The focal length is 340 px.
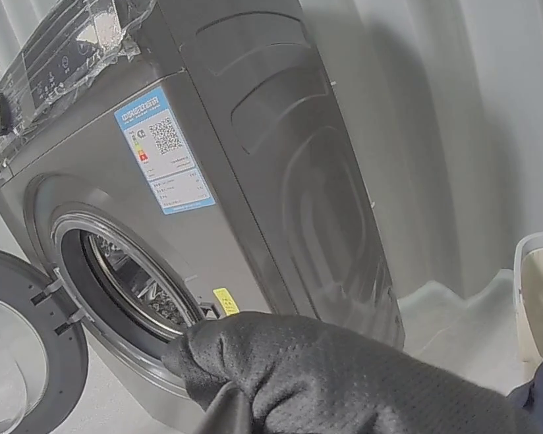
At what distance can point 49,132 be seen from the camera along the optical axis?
13.66 inches

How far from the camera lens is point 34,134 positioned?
1.181ft

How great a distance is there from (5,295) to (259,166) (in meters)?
0.550

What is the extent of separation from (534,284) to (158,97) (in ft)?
1.912

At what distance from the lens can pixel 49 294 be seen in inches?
22.63

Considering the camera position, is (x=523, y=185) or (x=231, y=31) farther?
(x=523, y=185)

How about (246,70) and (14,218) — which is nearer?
(246,70)

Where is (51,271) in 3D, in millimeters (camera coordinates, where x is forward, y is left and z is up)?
(601, 433, -111)

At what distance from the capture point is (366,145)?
0.754 m

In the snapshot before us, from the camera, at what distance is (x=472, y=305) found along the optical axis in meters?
0.806

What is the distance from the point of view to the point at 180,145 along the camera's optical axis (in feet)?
0.906

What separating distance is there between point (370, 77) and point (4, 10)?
1.368 meters

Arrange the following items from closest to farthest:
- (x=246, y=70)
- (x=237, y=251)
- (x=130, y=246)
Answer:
(x=237, y=251)
(x=246, y=70)
(x=130, y=246)

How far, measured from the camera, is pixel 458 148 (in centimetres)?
66.0

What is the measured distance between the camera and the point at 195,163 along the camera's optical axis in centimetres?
28.0

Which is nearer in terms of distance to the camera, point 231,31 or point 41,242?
point 231,31

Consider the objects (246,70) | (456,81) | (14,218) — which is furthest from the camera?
(456,81)

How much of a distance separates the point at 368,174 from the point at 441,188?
16.9 centimetres

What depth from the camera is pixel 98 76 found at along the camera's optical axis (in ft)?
0.889

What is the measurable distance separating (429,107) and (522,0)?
0.276m

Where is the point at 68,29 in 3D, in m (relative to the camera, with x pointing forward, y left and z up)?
(0.257, 0.185, 0.171)

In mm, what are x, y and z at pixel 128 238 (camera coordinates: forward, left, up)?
(406, 178, -27)

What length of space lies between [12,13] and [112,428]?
1.450 metres
